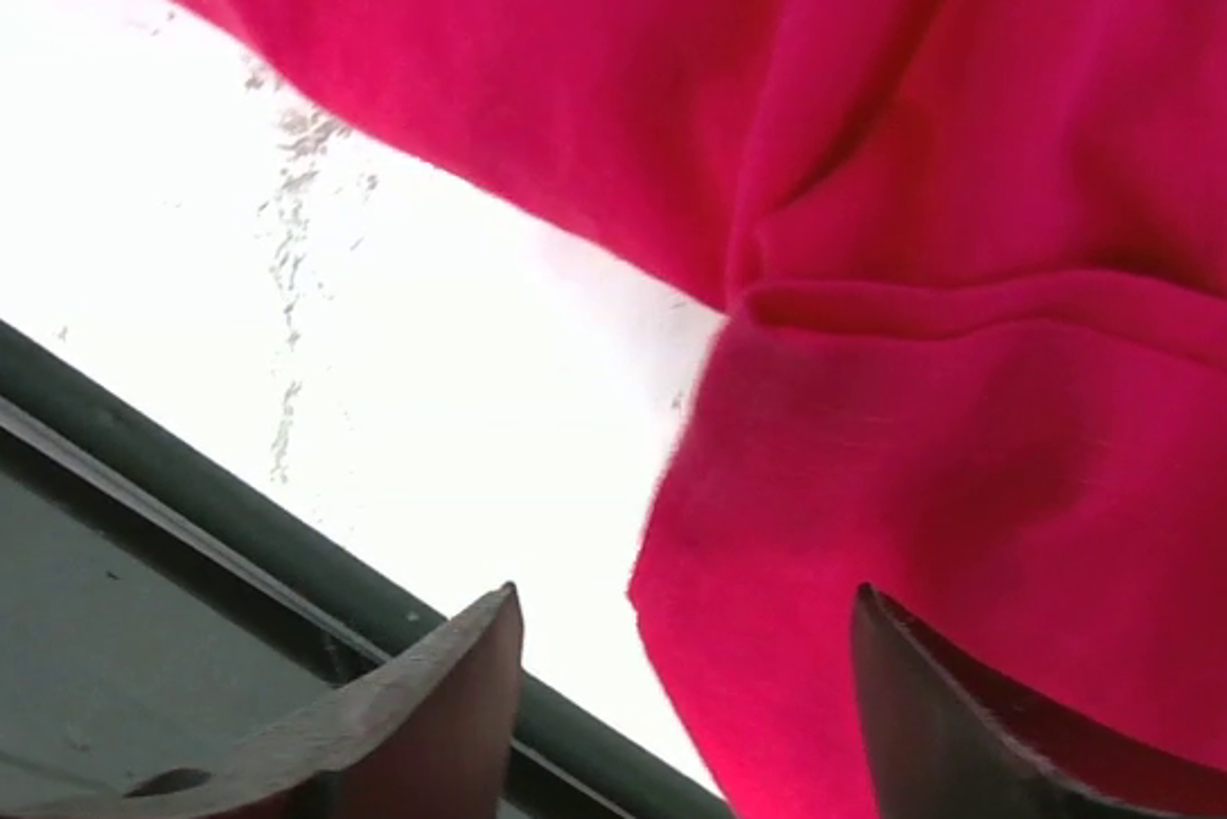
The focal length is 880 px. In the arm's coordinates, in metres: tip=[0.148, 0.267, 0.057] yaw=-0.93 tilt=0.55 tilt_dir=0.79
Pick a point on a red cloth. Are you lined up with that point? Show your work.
Red cloth: pixel (1047, 222)
Spot straight below the gripper: (694, 565)
Offset right in the picture ~ 0.058 m
Offset up in the picture ~ 0.063 m
Picture right, in the arm's axes = (cos(yaw), sin(yaw)) = (cos(-0.93), sin(-0.93)) = (0.598, -0.802)
Picture up, in the arm's axes = (-sin(yaw), cos(yaw)) = (0.802, 0.598)
Move = offset right * picture right + offset up * picture up = 0.058 * (0.598, -0.802) + 0.063 * (0.802, 0.598) = (0.085, -0.009) m
New position = tip + move = (0.148, 0.267) + (0.085, -0.009) = (0.233, 0.258) m
Length of the move = sqrt(0.085**2 + (-0.009)**2) = 0.085 m
Lined up (within 0.02 m)? 0.085 >= 0.02, so no
